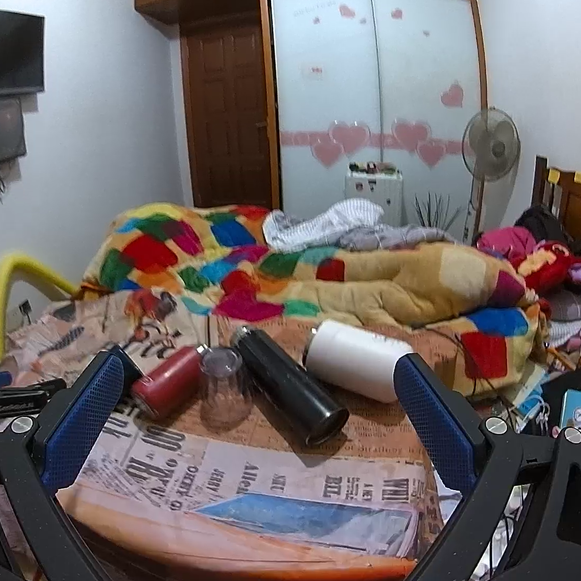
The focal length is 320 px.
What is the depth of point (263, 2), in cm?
163.6
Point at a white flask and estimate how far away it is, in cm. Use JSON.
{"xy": [356, 359], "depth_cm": 36.8}
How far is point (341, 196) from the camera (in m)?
2.130
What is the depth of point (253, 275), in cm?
90.4
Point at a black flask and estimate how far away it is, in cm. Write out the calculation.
Position in the image: (292, 386)
Opposite edges: (269, 402), (302, 366)
Apparent span = sqrt((302 - 269)**2 + (402 - 366)**2) = 49 px
True span ~ 5.8 cm
Depth = focal length * true span / apparent span = 320 * 5.8 / 49 = 37.9 cm
